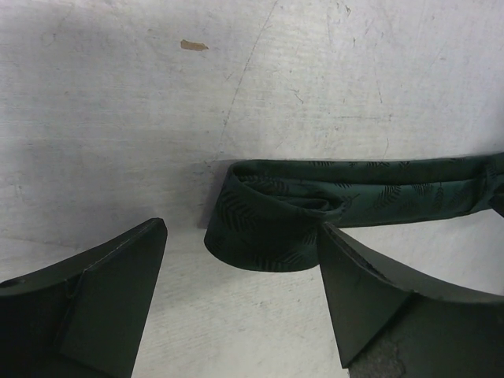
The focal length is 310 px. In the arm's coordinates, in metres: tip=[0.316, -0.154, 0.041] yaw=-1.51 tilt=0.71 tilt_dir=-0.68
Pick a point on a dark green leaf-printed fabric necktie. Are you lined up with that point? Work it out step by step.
Dark green leaf-printed fabric necktie: at (272, 205)
Going straight down, the gripper lands at: (240, 228)
Gap right in the picture ≈ 0.013 m
Gap up in the picture ≈ 0.012 m
Picture right, in the arm's axes = (cos(yaw), sin(yaw)) = (cos(-1.51), sin(-1.51)) = (0.061, -0.998)
Picture up, in the arm's axes = (-sin(yaw), cos(yaw)) = (0.998, 0.061)
Move = gap right × picture right + gap up × picture up = 0.013 × (0.061, -0.998) + 0.012 × (0.998, 0.061) = (0.013, -0.012) m
New position = tip + move = (0.316, -0.154) + (0.013, -0.012) = (0.329, -0.166) m
Distance to move = √(0.013² + (-0.012)²) = 0.018 m
Lined up (within 0.02 m)? 0.018 < 0.02, so yes
